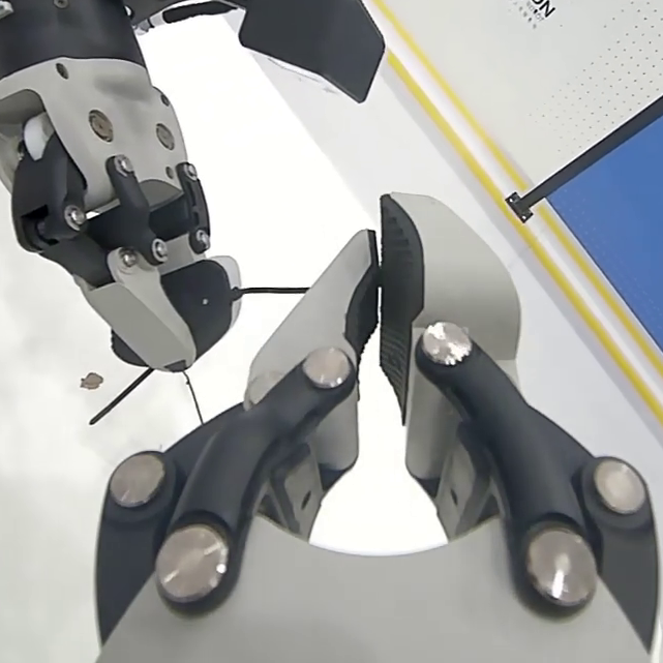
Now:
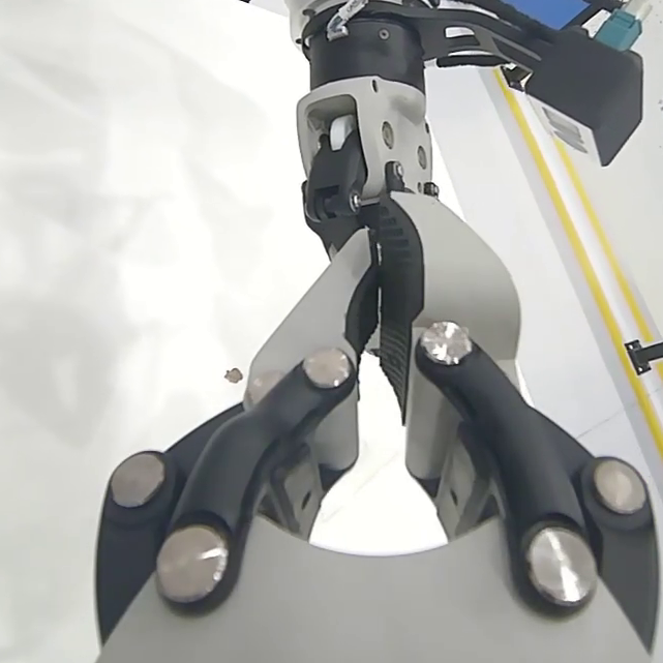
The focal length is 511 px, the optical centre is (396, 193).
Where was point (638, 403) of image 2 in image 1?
[529, 247]
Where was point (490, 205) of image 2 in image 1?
[349, 108]
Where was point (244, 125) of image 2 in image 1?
hidden
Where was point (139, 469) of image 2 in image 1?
on the gripper
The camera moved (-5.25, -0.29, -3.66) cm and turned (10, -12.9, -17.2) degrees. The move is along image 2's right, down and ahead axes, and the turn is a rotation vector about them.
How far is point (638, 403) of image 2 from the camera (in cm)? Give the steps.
In image 1: (529, 247)
Lens distortion: small
With the camera's turn undone = (529, 247) rotated by (-10, 12.9, 17.2) degrees = (629, 409)
Shift in x = 629 - 638 = -9 px, too small to triangulate
Depth by eye ≈ 172.3 cm
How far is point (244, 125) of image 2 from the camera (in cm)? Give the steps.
In image 1: hidden, so can't triangulate
Depth by eye ≈ 47.1 cm
